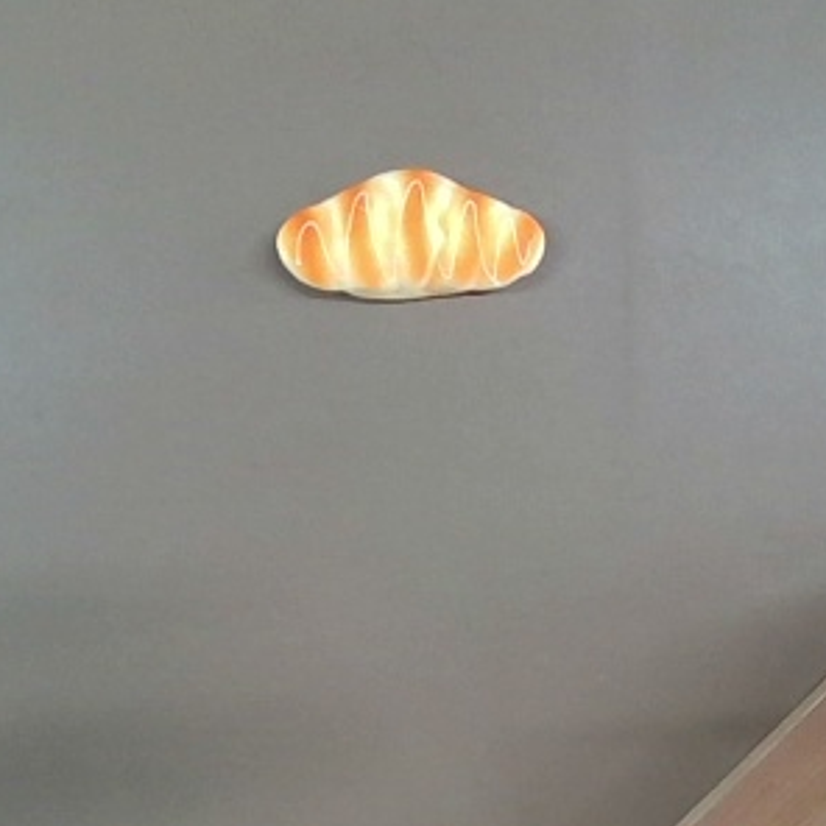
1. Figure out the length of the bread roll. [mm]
132 mm
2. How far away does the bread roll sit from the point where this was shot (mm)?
536 mm
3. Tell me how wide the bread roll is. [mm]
62 mm
